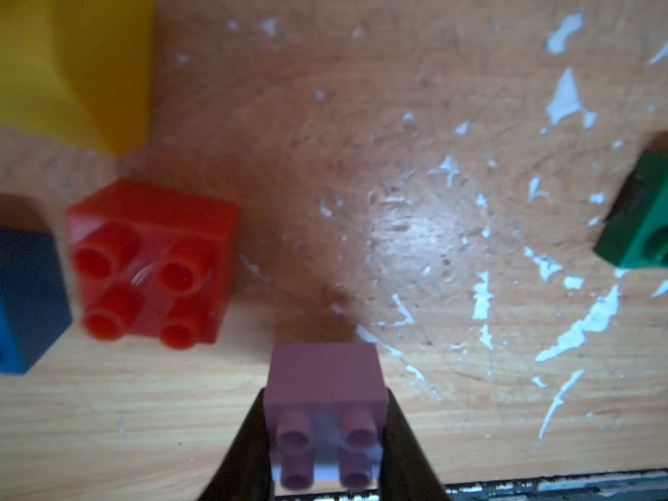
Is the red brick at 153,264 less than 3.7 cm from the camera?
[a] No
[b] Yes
[a] No
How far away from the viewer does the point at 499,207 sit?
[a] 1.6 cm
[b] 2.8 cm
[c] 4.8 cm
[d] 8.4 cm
[d] 8.4 cm
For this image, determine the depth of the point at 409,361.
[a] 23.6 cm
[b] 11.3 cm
[b] 11.3 cm
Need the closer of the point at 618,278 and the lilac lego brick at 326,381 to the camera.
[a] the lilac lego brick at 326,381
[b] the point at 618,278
[a] the lilac lego brick at 326,381
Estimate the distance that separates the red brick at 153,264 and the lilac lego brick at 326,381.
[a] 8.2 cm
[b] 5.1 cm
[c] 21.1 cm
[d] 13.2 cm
[b] 5.1 cm
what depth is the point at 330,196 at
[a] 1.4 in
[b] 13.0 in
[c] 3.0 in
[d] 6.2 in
[c] 3.0 in
